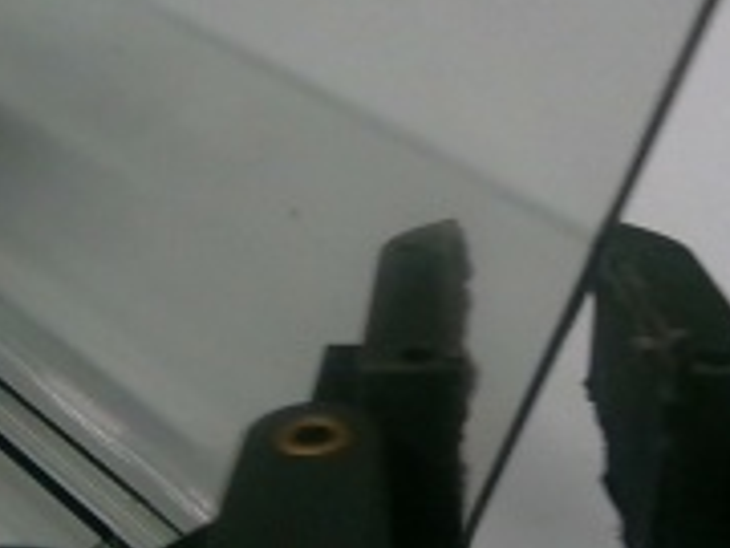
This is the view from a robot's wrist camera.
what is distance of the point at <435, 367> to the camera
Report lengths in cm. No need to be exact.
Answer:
8 cm
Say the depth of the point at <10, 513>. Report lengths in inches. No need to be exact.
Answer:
8 in
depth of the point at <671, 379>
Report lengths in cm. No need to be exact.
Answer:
8 cm
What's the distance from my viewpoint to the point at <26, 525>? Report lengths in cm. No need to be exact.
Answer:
19 cm
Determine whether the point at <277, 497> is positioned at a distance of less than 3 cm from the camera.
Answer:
no
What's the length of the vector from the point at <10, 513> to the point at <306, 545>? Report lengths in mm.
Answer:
152 mm
